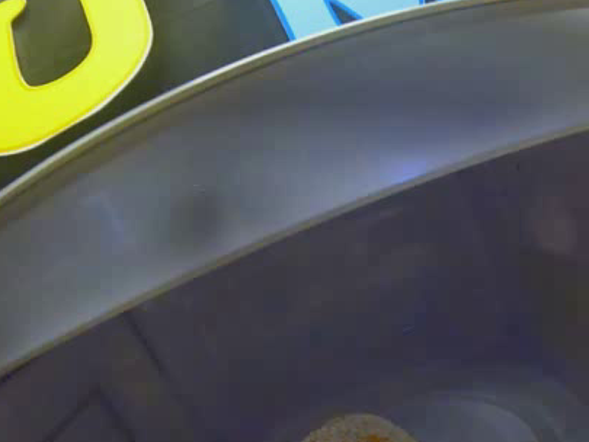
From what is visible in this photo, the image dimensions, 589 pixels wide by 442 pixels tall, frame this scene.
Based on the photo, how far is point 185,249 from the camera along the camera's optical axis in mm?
62

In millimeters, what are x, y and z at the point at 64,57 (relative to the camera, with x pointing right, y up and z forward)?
(-283, 247, 496)

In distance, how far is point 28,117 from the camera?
0.488 m

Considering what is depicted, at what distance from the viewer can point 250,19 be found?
1.652 feet

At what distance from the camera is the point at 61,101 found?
1.601ft

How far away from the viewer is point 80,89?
19.21 inches

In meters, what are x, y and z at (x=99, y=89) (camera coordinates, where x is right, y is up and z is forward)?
(-0.224, 0.183, 0.489)

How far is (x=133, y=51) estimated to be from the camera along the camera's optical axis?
1.604ft

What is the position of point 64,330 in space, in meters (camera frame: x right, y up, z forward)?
(-0.036, -0.017, 0.065)

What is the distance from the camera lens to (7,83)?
49.1 cm

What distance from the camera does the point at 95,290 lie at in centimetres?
6.3

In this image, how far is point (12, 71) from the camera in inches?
19.29
